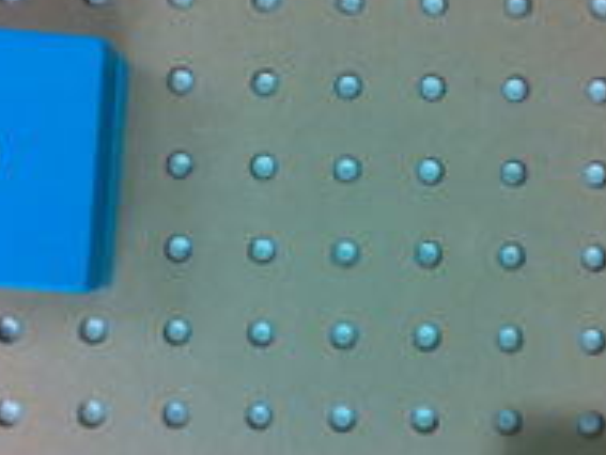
Relative to the camera, point (258,184) sits at a depth of 0.300 m.
Point (309,116) is at a depth of 0.300 m.
Point (309,116) lies at a distance from point (274,24) of about 0.030 m.
Point (258,184) and point (527,424) are 0.110 m apart.
Along the camera's viewing axis, point (527,424) is 0.297 m out.
The camera is separated from point (418,450) by 0.298 m.
As the crow flies, point (258,59) to point (418,450) is 0.129 m.
